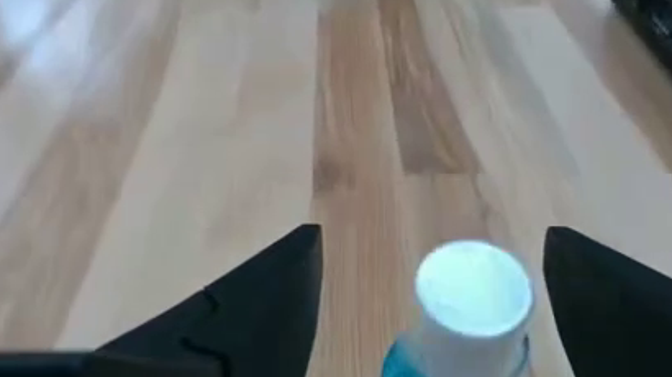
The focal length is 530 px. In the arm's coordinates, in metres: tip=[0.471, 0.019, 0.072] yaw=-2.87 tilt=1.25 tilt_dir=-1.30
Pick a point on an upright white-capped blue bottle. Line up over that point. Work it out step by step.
Upright white-capped blue bottle: pixel (458, 335)
Spot straight below the gripper: (435, 244)
Gap right in the picture: about 0.002 m
Gap up in the picture: about -0.021 m
Picture right, in the arm's axes = (cos(yaw), sin(yaw)) = (cos(-2.87), sin(-2.87)) = (-0.963, -0.268)
Picture up, in the arm's axes = (-sin(yaw), cos(yaw)) = (0.268, -0.963)
Move = gap right * picture right + gap up * picture up = 0.002 * (-0.963, -0.268) + (-0.021) * (0.268, -0.963) = (-0.008, 0.020) m
Target = tip + move = (0.471, 0.019) + (-0.008, 0.020) = (0.463, 0.039) m
Distance to move = sqrt((-0.008)^2 + 0.020^2) = 0.022 m
Lined up to begin with (within 0.02 m)? 0.022 >= 0.02, so no
